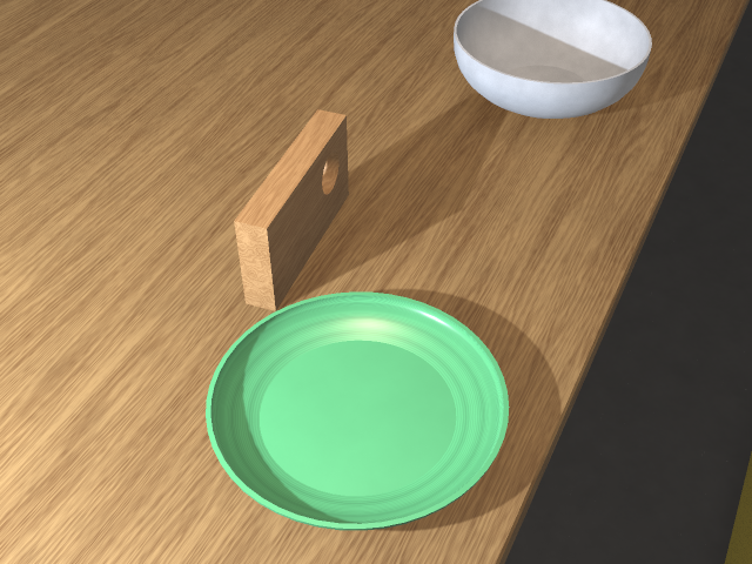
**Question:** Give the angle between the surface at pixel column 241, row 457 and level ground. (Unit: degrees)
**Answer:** 23 deg

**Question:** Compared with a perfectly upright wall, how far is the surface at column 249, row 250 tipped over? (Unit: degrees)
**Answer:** 0 deg

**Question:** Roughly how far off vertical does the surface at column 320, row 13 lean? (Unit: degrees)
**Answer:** 90 deg

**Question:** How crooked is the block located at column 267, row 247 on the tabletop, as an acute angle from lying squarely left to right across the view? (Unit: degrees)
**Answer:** 70 deg

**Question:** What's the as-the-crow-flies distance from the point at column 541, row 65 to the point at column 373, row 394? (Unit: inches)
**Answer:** 20 in

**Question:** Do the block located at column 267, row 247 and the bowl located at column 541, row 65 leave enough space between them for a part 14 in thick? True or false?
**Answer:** false

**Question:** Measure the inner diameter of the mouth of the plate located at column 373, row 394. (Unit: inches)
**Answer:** 8 in

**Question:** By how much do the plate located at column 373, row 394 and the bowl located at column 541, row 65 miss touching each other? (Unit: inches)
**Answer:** 11 in

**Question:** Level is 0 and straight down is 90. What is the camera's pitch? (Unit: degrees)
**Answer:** 43 deg

